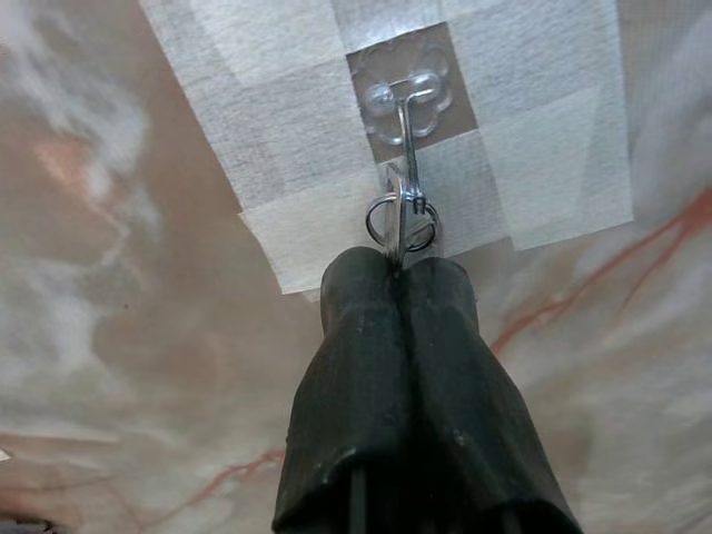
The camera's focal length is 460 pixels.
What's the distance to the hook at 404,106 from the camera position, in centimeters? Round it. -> 10 centimeters
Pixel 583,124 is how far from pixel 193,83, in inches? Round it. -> 3 inches
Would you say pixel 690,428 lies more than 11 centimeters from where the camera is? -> yes
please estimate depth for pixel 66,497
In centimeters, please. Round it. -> 17 centimeters
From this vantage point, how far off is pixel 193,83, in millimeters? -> 88 millimeters
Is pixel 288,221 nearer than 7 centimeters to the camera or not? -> no
